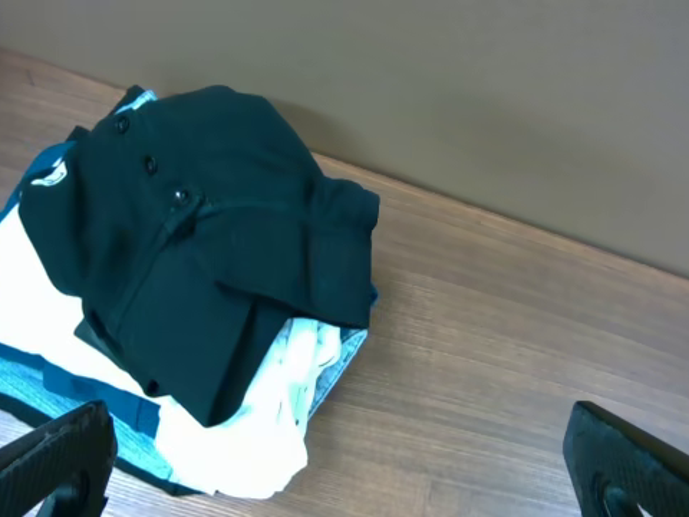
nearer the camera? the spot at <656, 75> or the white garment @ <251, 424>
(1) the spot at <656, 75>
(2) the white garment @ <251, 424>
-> (2)
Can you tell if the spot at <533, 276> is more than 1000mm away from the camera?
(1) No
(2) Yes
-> (1)
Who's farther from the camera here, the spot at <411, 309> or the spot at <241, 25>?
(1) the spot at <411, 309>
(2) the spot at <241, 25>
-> (1)
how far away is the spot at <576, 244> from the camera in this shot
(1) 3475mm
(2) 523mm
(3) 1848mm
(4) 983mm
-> (2)
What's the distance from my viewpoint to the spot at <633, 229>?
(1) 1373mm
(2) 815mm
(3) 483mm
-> (3)
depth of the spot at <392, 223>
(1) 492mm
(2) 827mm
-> (1)
